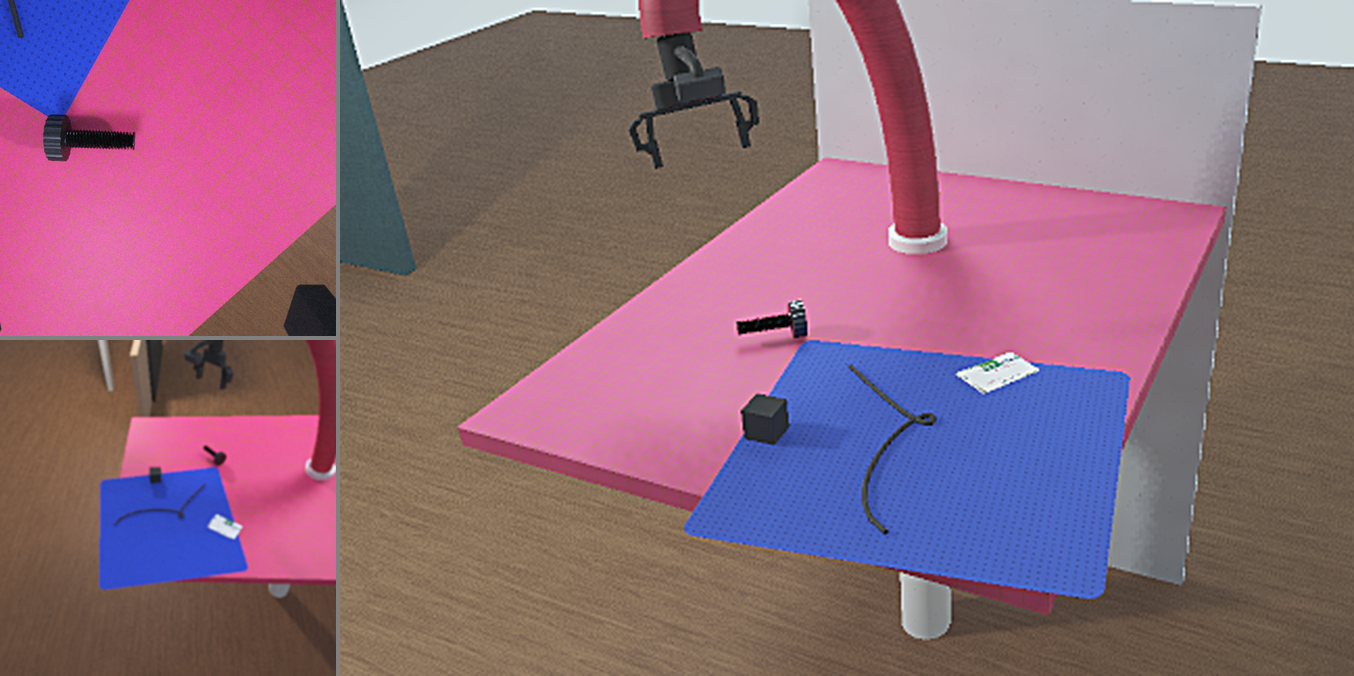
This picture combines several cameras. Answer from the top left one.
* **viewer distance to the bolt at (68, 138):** 30cm.
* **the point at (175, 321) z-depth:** 39cm.
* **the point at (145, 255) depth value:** 37cm.
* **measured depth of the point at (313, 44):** 33cm.
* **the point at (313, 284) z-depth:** 128cm.
